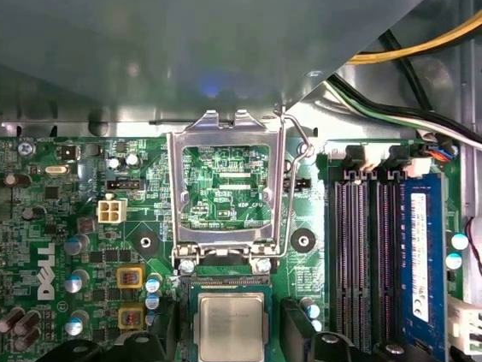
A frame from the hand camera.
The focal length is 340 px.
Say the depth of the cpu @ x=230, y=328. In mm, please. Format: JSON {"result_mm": 152}
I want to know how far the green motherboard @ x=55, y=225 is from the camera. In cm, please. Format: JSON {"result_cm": 15.7}
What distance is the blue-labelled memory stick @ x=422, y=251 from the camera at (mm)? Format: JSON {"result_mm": 142}
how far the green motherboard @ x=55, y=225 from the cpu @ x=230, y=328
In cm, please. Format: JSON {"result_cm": 9.3}
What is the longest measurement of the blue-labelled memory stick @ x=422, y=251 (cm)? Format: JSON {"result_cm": 7.1}
